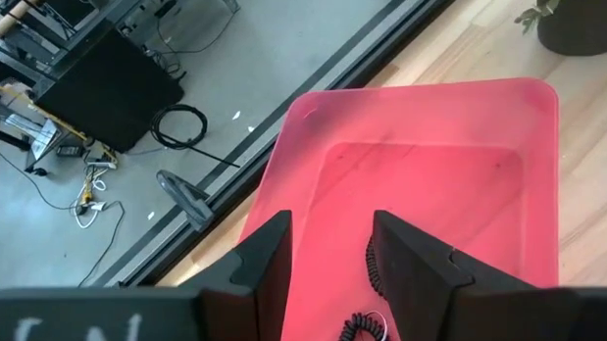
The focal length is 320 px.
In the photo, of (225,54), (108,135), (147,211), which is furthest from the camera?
(225,54)

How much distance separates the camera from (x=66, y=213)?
2.062 metres

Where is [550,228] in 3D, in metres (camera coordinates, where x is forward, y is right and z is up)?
(0.165, 0.131, -0.031)

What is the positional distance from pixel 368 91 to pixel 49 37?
2.747 meters

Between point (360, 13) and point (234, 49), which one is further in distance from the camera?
point (234, 49)

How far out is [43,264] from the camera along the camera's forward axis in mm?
1921

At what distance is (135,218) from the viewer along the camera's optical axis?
68.16 inches

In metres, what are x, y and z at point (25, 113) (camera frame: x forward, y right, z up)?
(2.468, -2.164, 0.447)

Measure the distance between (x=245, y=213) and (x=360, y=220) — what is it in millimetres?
123

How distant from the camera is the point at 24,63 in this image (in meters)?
2.101

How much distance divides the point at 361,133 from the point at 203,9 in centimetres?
271.8

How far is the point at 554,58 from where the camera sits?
0.264 metres

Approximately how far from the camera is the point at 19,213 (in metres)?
2.336

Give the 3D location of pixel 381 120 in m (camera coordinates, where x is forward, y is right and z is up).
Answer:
(0.274, 0.068, 0.044)

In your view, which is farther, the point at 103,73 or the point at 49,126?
the point at 49,126

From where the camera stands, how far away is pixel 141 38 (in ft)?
7.945

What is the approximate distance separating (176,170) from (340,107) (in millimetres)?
1673

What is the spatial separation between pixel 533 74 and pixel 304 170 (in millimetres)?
214

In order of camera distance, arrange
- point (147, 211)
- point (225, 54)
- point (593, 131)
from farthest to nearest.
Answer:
point (225, 54), point (147, 211), point (593, 131)

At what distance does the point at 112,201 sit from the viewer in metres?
1.900

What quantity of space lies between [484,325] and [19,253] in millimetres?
2855

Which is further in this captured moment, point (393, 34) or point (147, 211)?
point (147, 211)

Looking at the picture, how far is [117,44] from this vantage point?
1786 mm
